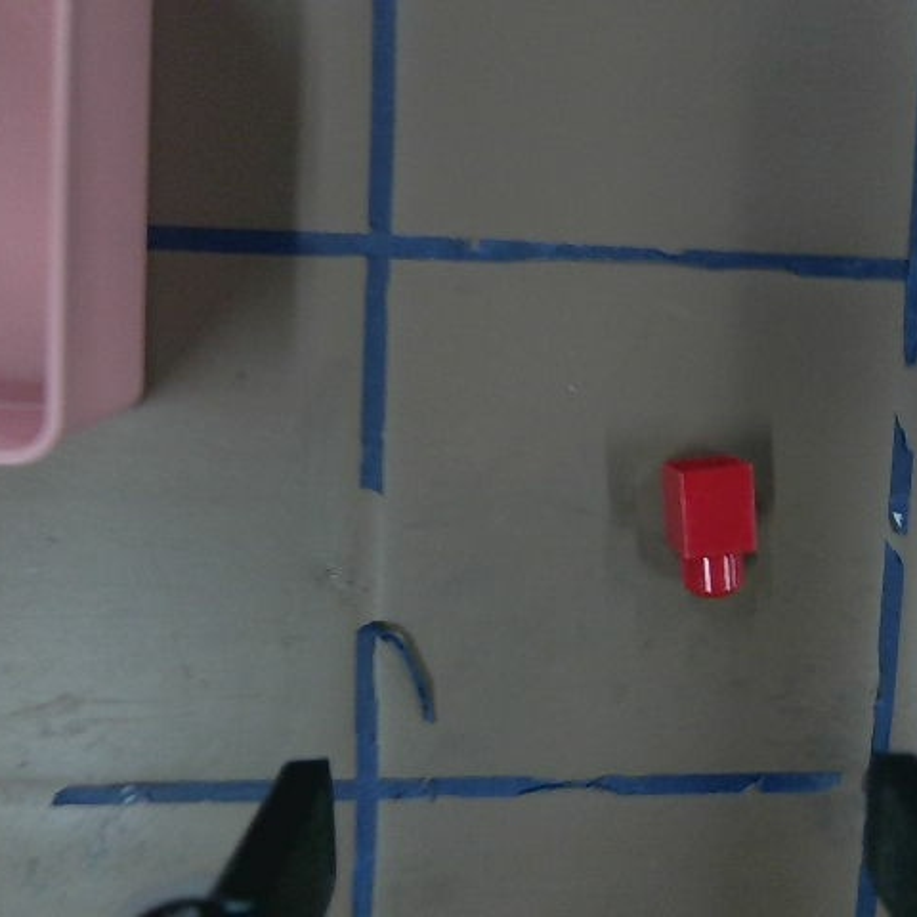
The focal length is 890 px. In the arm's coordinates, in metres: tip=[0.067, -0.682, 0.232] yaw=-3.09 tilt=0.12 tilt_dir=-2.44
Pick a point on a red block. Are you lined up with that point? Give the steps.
Red block: at (709, 491)
Spot straight below the gripper: (507, 570)
Error right in the image ≈ 0.081 m
Error up in the image ≈ 0.035 m
Image right, in the arm's axes = (cos(yaw), sin(yaw)) = (cos(-3.09), sin(-3.09)) = (-0.999, -0.052)
Image up, in the arm's axes = (-sin(yaw), cos(yaw)) = (0.052, -0.999)
Move = error right × image right + error up × image up = 0.081 × (-0.999, -0.052) + 0.035 × (0.052, -0.999) = (-0.079, -0.039) m
New position = tip + move = (0.067, -0.682) + (-0.079, -0.039) = (-0.012, -0.721) m
Distance to move = √((-0.079)² + (-0.039)²) = 0.088 m
Lined up (within 0.02 m)? 0.088 ≥ 0.02, so no
